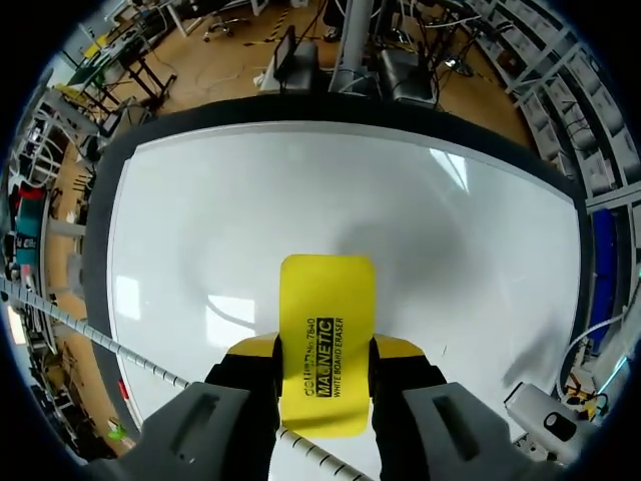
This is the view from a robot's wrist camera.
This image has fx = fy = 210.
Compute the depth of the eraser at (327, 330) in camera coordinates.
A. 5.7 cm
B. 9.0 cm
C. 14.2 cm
B
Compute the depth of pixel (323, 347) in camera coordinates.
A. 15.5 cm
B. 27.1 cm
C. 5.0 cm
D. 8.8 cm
D
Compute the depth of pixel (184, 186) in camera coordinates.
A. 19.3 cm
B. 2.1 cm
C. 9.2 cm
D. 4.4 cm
A
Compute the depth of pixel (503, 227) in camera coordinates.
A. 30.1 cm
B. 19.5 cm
B
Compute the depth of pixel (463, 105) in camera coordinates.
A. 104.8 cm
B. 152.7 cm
A
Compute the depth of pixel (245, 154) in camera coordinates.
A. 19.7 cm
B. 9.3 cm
A
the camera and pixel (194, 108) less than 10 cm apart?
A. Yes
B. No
B
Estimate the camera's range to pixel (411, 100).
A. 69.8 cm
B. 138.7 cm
A
